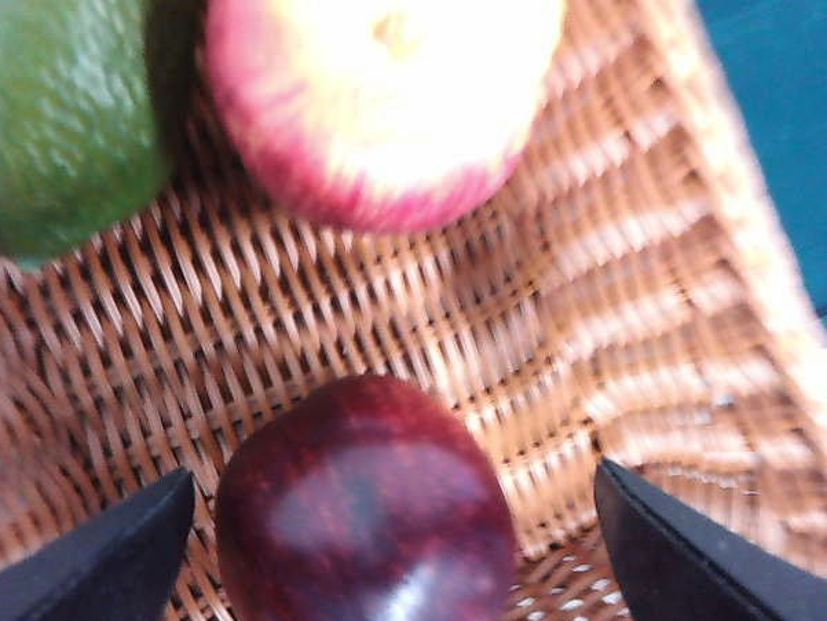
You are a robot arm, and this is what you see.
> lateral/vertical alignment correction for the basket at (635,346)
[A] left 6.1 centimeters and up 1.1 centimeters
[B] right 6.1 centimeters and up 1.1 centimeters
B
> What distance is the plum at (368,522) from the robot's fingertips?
1.6 centimeters.
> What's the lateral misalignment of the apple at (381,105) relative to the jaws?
Left 0.4 centimeters.
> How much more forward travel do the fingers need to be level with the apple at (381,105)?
1.1 centimeters.
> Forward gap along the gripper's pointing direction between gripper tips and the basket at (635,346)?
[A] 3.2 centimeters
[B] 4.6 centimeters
B
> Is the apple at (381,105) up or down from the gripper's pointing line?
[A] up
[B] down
A
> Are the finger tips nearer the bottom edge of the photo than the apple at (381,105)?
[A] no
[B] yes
B
